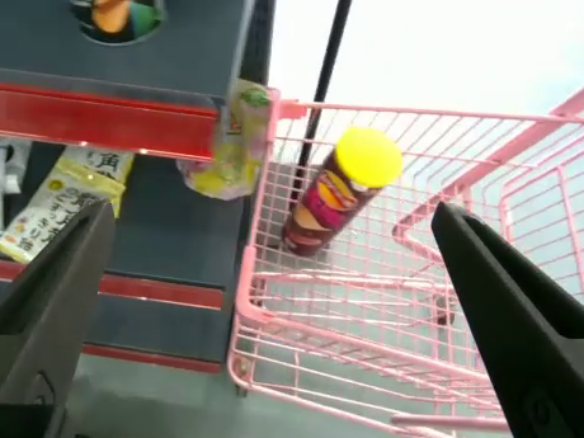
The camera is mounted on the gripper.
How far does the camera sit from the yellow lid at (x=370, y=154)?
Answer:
around 0.400 m
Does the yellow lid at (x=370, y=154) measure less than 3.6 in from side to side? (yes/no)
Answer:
yes
